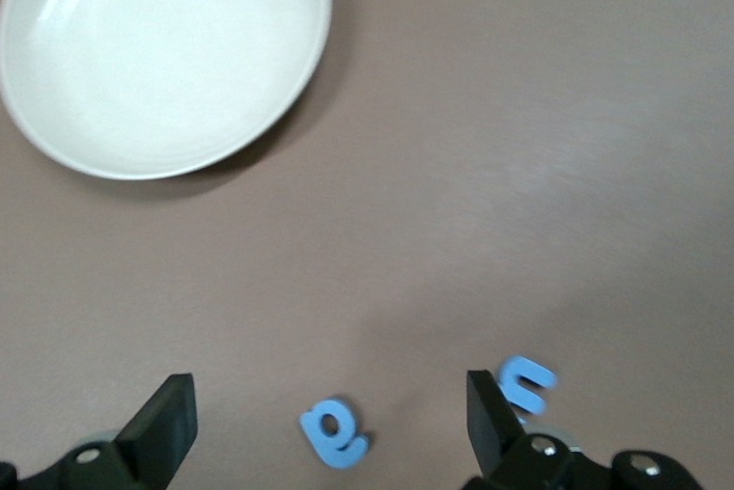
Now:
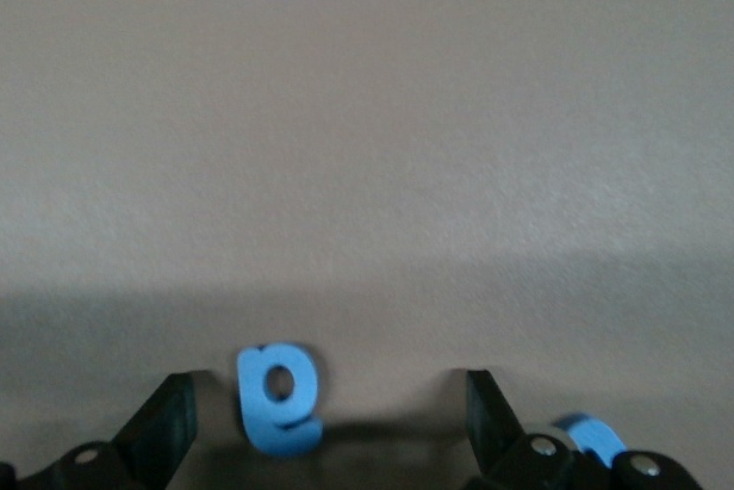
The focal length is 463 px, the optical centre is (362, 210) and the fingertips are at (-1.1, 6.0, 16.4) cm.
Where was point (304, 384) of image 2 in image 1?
[344, 420]
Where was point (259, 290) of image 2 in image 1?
[294, 376]
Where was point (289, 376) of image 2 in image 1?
[334, 418]
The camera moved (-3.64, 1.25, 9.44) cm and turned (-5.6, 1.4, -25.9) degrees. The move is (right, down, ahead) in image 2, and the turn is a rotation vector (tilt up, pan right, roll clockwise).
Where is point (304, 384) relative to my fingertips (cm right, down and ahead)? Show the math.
Match in image 1: (344, 420)
Lens distortion: small
Without the rotation = (344, 420) rotated by (5.6, -1.4, 25.9) degrees = (257, 340)
Parallax in x = 257 - 304 = -47 px
Pixels from centre = 257 - 362 = -105 px
Depth = (focal length * move right - pixels from centre * move ahead) / parallax = (463 * (-3.64) - (-105) * 9.44) / (-47) = (-1685.32 - (-991.2)) / (-47) = -694.12 / (-47) = 14.8 cm
Right of the camera = (x - centre x) * depth / focal length = (304 - 362) * 14.8 / 463 = -1.9 cm
Down from the camera = (y - centre y) * depth / focal length = (384 - 210) * 14.8 / 463 = 5.6 cm
From the fingertips = (right, down, depth) - fingertips = (-1.9, 5.6, 14.8) - (-1.1, 6.0, 16.4) = (-0.8, -0.4, -1.6) cm
If I closed now, would that point be between the fingertips? yes
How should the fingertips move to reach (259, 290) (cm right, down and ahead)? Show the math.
Match in image 1: (294, 376)
Lens distortion: small
Without the rotation = (294, 376) rotated by (5.6, -1.4, 25.9) degrees = (230, 281)
Parallax in x = 230 - 259 = -29 px
Pixels from centre = 230 - 362 = -132 px
Depth = (focal length * move right - pixels from centre * move ahead) / parallax = (463 * (-3.64) - (-132) * 9.44) / (-29) = (-1685.32 - (-1246.08)) / (-29) = -439.24 / (-29) = 15.1 cm
Right of the camera = (x - centre x) * depth / focal length = (259 - 362) * 15.1 / 463 = -3.4 cm
Down from the camera = (y - centre y) * depth / focal length = (290 - 210) * 15.1 / 463 = 2.6 cm
From the fingertips = (right, down, depth) - fingertips = (-3.4, 2.6, 15.1) - (-1.1, 6.0, 16.4) = (-2.3, -3.4, -1.3) cm
If I closed now, would that point be between the fingertips? no
